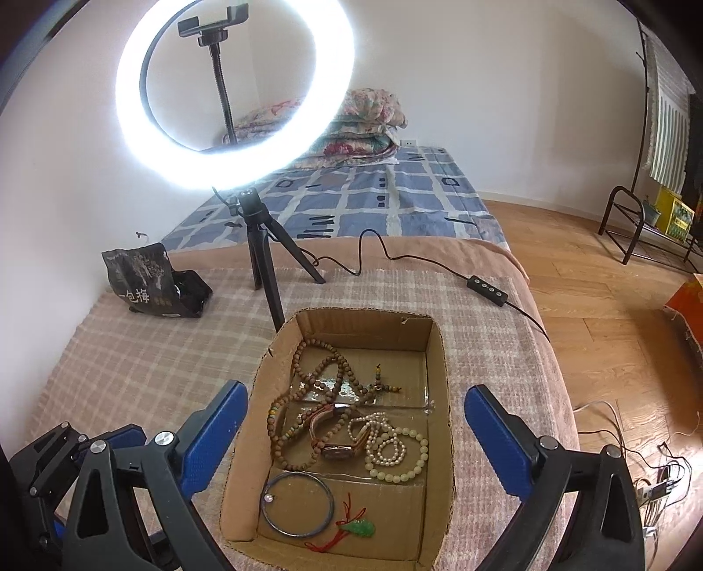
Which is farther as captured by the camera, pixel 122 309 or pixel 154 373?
pixel 122 309

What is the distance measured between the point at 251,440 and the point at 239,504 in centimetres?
6.4

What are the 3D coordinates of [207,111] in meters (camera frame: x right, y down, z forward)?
(-0.612, -0.809, 0.788)

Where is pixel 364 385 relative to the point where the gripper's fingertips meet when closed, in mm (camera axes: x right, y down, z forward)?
(11, 53, 162)

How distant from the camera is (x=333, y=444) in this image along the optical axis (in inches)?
8.95

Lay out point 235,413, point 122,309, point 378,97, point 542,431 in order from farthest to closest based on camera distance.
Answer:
point 378,97 → point 122,309 → point 542,431 → point 235,413

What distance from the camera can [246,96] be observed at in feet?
3.315

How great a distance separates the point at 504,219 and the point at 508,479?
149.7cm

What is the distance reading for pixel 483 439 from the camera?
8.5 cm

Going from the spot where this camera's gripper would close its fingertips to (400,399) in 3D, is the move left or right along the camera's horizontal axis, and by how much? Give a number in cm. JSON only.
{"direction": "right", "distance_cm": 4.9}

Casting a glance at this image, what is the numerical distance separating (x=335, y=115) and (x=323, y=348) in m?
0.264

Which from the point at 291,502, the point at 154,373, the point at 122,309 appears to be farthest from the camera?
the point at 122,309

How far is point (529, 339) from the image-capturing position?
31.4 cm

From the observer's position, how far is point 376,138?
2.933 feet

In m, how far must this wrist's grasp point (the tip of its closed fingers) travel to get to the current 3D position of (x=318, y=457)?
0.161

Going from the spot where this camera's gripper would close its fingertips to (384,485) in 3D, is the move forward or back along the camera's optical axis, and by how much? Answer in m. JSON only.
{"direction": "forward", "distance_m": 0.082}

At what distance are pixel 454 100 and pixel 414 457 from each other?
1.556 meters

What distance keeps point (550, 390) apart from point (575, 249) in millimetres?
1234

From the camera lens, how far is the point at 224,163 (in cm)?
23.4

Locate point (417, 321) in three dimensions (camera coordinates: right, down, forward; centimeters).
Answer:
(6.9, 1.7, 28.9)

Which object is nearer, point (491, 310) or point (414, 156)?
point (491, 310)

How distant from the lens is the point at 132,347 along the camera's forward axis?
1.186ft

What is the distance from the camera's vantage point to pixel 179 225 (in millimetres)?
779

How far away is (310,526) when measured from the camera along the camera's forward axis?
0.602 ft

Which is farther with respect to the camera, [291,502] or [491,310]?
[491,310]

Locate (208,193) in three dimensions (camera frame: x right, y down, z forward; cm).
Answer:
(-60.5, -46.6, 93.9)

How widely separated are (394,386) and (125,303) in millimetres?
599
